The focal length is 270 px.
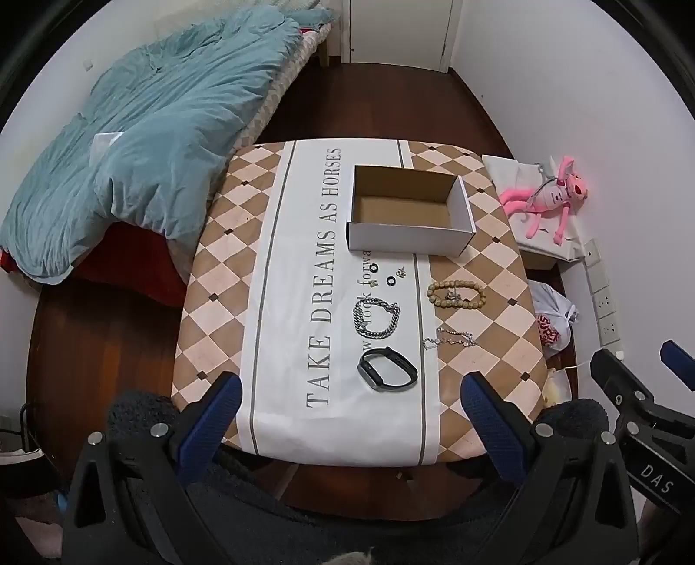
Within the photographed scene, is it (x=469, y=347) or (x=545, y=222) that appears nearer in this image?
(x=469, y=347)

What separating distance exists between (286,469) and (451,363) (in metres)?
0.566

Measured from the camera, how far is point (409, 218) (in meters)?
0.423

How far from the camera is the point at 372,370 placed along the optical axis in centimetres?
32.8

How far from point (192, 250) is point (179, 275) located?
123mm

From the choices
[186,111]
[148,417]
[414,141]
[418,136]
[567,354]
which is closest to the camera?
[148,417]

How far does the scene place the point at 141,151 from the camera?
0.308 meters

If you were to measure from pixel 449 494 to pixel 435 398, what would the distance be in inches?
23.16

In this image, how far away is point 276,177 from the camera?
1.522 ft

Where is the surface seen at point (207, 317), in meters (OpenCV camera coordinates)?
(-0.213, 0.032, 0.360)

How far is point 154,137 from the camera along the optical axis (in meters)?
0.320

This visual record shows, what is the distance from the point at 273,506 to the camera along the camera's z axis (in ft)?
0.776

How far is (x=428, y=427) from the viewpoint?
306 millimetres

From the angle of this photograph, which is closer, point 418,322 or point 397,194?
point 418,322

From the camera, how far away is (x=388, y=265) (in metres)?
0.393

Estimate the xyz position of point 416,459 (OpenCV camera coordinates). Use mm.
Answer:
(89, 217, 299)

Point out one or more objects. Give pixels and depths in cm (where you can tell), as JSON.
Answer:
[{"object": "wooden bead bracelet", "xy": [456, 294]}, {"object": "black smartwatch", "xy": [387, 370], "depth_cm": 33.6}, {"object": "thin silver chain", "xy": [450, 339]}, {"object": "checked tablecloth", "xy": [226, 244], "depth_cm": 40.7}, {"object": "open cardboard box", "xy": [411, 209], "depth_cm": 43.1}, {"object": "chunky silver chain bracelet", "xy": [376, 320]}]

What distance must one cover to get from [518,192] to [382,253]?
2.387 ft
